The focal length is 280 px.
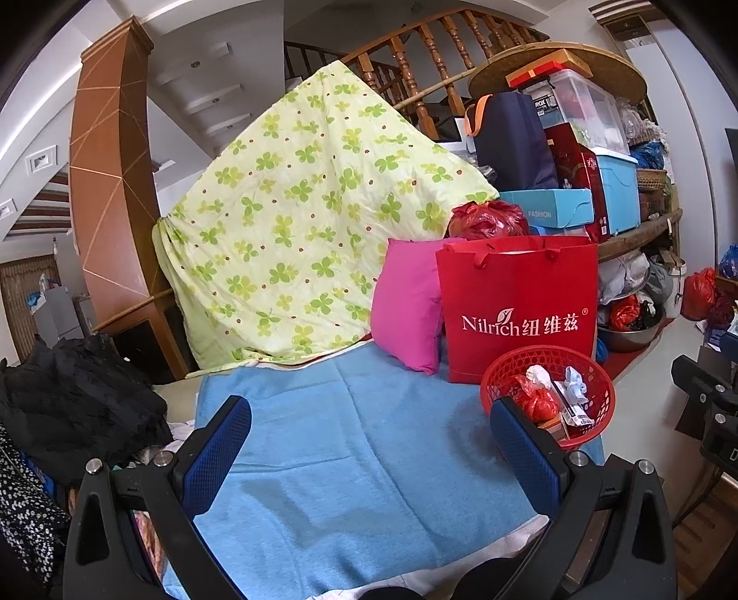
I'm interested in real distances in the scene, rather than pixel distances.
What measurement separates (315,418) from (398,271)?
1.667 ft

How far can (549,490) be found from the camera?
2.28 inches

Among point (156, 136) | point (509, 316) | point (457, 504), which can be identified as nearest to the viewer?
point (457, 504)

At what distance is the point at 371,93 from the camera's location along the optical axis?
3.497 feet

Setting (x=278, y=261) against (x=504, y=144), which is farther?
(x=278, y=261)

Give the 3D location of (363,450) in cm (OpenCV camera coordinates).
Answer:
(-0.4, 29.1, 54.8)

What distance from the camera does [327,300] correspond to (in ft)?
4.155

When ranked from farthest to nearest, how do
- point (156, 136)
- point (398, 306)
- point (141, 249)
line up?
1. point (156, 136)
2. point (141, 249)
3. point (398, 306)

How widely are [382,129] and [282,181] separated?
52.7 cm

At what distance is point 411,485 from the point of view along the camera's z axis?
43.3 centimetres

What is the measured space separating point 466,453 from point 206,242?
52.09 inches

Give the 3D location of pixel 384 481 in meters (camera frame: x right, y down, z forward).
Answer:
(0.035, 0.310, 0.455)

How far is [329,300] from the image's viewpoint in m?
1.267

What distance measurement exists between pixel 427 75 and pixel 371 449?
4.331 meters

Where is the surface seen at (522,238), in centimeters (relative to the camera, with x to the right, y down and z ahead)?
(36.7, -17.7, 56.8)

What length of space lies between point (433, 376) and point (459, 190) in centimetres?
58.9

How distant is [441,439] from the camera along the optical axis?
52.1 cm

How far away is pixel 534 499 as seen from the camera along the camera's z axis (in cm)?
6.5

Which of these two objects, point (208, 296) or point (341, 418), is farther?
point (208, 296)

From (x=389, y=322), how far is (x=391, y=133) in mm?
795

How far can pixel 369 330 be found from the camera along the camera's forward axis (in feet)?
4.013

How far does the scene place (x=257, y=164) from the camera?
3.791 feet

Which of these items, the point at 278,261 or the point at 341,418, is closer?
the point at 341,418
